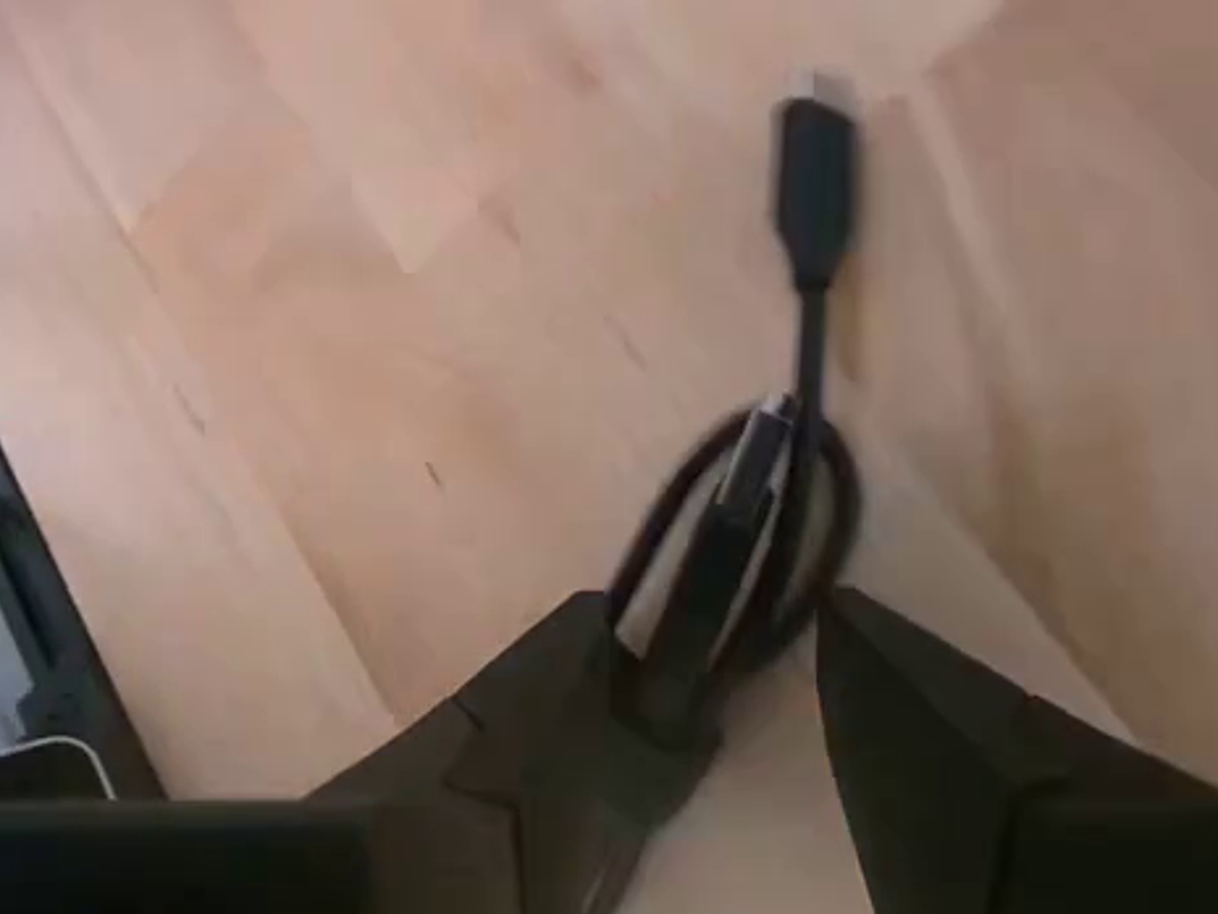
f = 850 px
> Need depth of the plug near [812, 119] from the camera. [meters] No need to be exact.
0.12m
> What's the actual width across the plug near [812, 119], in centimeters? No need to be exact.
1cm
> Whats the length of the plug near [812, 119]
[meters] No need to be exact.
0.03m
